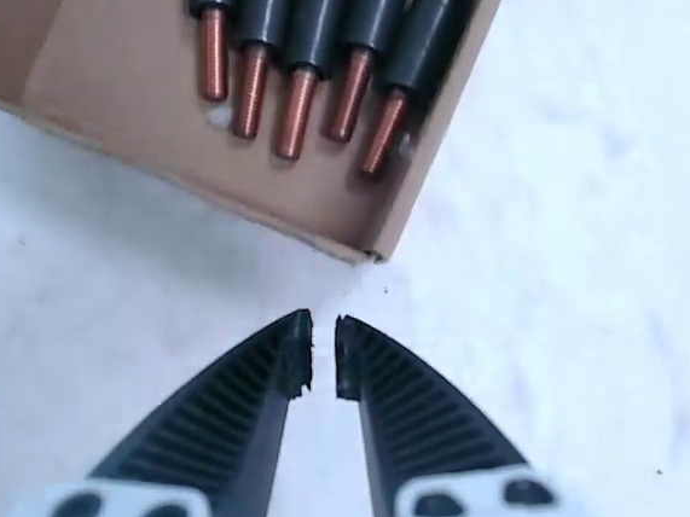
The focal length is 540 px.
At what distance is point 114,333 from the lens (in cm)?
20.6

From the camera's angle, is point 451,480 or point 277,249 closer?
point 451,480

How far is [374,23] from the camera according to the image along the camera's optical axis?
198 mm

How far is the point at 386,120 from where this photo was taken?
199 mm

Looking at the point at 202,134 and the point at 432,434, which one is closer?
the point at 432,434

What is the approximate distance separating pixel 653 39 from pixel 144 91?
7.66 inches

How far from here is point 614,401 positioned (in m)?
0.19

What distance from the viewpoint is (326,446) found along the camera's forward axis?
19.7 cm

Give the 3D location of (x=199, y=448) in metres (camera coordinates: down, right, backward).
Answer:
(0.031, -0.024, -0.090)

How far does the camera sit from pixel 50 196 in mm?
212

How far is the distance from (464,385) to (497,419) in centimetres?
1.6

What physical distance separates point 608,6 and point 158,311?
0.20 metres

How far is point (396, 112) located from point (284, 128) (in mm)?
42

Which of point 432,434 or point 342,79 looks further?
point 342,79

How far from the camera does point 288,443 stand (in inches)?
7.82

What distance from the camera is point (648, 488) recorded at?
0.624 feet

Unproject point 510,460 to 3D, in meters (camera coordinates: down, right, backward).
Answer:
(0.032, 0.026, -0.086)

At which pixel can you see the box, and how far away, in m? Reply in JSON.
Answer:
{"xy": [104, 70], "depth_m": 0.215}
